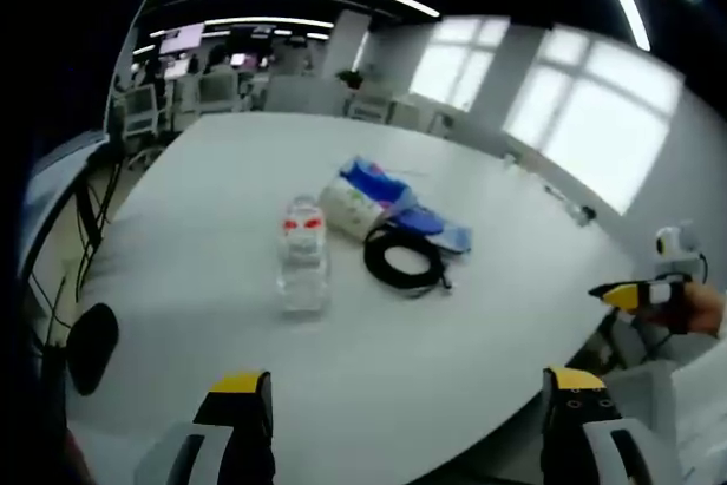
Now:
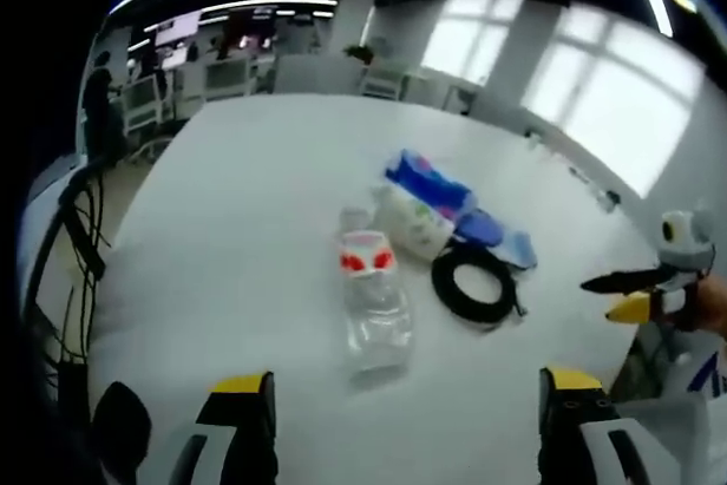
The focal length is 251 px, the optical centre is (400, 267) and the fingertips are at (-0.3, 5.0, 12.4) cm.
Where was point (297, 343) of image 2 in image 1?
[241, 288]
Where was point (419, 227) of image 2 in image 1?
[352, 209]
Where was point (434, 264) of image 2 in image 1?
[367, 243]
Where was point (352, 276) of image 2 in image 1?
[286, 234]
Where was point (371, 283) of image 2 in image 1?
[299, 238]
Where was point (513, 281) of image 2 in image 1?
[445, 262]
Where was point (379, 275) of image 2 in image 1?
[306, 233]
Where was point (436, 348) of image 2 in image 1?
[355, 303]
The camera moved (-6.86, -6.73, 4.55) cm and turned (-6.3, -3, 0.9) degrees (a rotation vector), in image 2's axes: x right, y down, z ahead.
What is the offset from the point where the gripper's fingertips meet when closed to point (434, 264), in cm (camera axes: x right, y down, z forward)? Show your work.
In image 1: (367, 243)
Lens distortion: small
Without the rotation = (367, 243) rotated by (6.3, 3, -0.9) degrees = (379, 215)
Disparity in x = 379 - 434 = -55 px
Pixels from centre = 379 - 400 = -21 px
Depth = (focal length * move right - pixels from centre * move ahead) / disparity = (251 * (-6.86) - (-21) * 4.55) / (-55) = (-1721.86 - (-95.55)) / (-55) = -1626.31 / (-55) = 29.6 cm
Right of the camera = (x - centre x) * depth / focal length = (434 - 400) * 29.6 / 251 = 4.0 cm
Down from the camera = (y - centre y) * depth / focal length = (264 - 267) * 29.6 / 251 = -0.4 cm
Offset = (right, down, depth) - fingertips = (4.0, -0.4, 29.6) - (-0.3, 5.0, 12.4) = (4.3, -5.4, 17.2) cm
Between the fingers? no
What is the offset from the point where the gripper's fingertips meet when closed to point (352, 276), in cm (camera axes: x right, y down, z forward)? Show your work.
In image 1: (286, 234)
Lens distortion: small
Without the rotation = (286, 234) rotated by (6.3, 3, -0.9) degrees = (299, 208)
Disparity in y = 208 - 276 = -68 px
Pixels from centre = 208 - 267 = -59 px
Depth = (focal length * move down - pixels from centre * move ahead) / disparity = (251 * (-6.73) - (-59) * 4.55) / (-68) = (-1689.23 - (-268.45)) / (-68) = -1420.78 / (-68) = 20.9 cm
Right of the camera = (x - centre x) * depth / focal length = (352 - 400) * 20.9 / 251 = -4.0 cm
Down from the camera = (y - centre y) * depth / focal length = (276 - 267) * 20.9 / 251 = 0.7 cm
Offset = (right, down, depth) - fingertips = (-4.0, 0.7, 20.9) - (-0.3, 5.0, 12.4) = (-3.7, -4.3, 8.5) cm
Between the fingers? no
